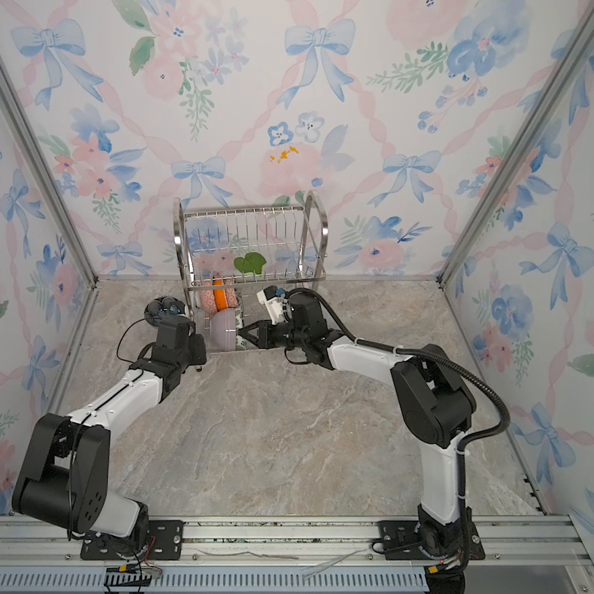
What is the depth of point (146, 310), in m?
1.076
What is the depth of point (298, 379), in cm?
99.8
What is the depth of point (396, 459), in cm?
86.6
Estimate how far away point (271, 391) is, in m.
0.974
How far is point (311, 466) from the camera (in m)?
0.854
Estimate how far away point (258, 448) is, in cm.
87.9
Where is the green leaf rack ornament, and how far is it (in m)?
(253, 262), 0.885 m
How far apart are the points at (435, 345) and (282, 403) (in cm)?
46.0
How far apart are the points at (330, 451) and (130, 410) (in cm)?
52.7
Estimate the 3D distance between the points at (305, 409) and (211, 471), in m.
0.277
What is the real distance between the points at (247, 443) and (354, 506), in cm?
27.0
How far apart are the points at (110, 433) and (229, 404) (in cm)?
50.8
